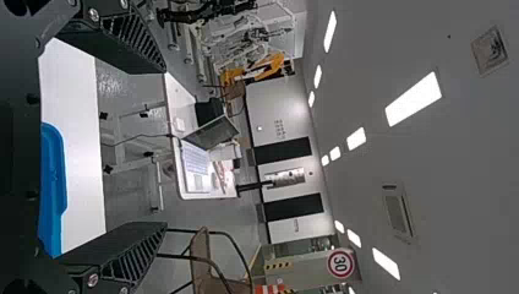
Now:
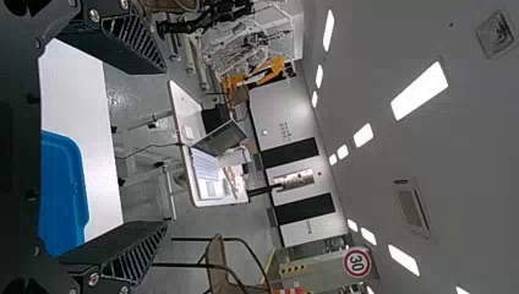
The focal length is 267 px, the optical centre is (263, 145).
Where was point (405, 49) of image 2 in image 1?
[403, 57]
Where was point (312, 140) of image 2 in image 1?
[306, 139]
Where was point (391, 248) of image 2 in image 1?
[374, 251]
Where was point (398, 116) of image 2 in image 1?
[391, 123]
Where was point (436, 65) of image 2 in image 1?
[431, 75]
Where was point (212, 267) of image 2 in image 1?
[195, 259]
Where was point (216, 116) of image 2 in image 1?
[209, 110]
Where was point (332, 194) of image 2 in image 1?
[321, 194]
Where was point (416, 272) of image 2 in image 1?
[397, 276]
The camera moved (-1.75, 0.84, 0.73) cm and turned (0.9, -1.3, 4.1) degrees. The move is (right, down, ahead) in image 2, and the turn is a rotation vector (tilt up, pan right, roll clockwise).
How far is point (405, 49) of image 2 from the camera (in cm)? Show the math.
In image 1: (403, 57)
Lens distortion: small
With the camera's turn undone = (403, 57) rotated by (-0.9, 1.3, -4.1) degrees = (403, 51)
Disparity in x = 403 - 405 = -2 px, too small to triangulate
Depth ~ 299.2 cm
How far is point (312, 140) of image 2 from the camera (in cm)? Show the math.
In image 1: (306, 139)
Lens distortion: small
With the camera's turn undone = (306, 139) rotated by (-0.9, 1.3, -4.1) degrees = (312, 140)
Disparity in x = 312 - 312 = 0 px, too small to triangulate
Depth ~ 905.5 cm
